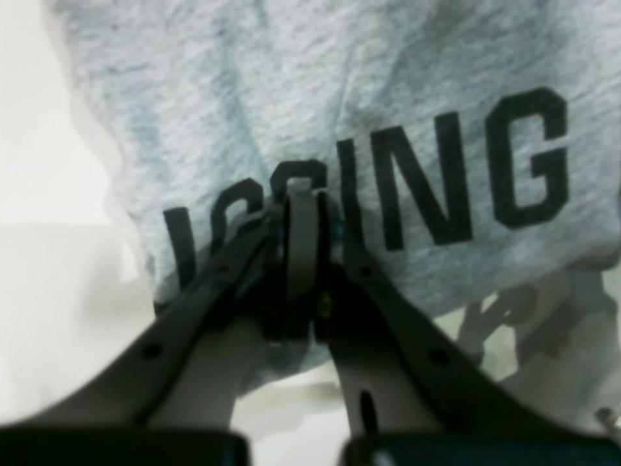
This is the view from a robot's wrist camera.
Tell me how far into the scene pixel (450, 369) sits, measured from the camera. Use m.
~0.062 m
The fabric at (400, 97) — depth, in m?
~0.122 m
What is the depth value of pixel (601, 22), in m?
~0.131 m
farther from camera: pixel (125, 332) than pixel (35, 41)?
Yes
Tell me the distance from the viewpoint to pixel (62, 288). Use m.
~0.108 m
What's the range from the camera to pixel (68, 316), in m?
~0.110 m
